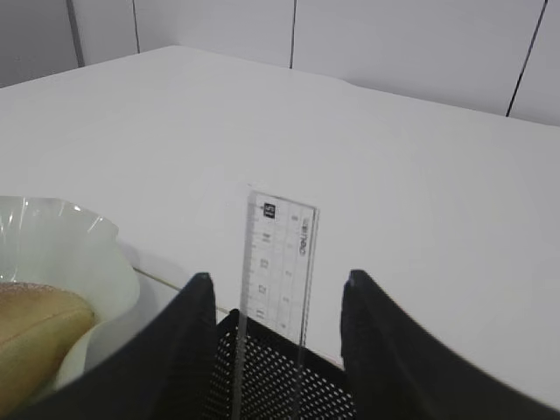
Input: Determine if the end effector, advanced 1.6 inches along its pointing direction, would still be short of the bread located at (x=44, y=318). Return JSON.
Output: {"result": true}
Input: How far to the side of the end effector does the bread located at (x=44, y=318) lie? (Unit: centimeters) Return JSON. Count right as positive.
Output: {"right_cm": -12.3}
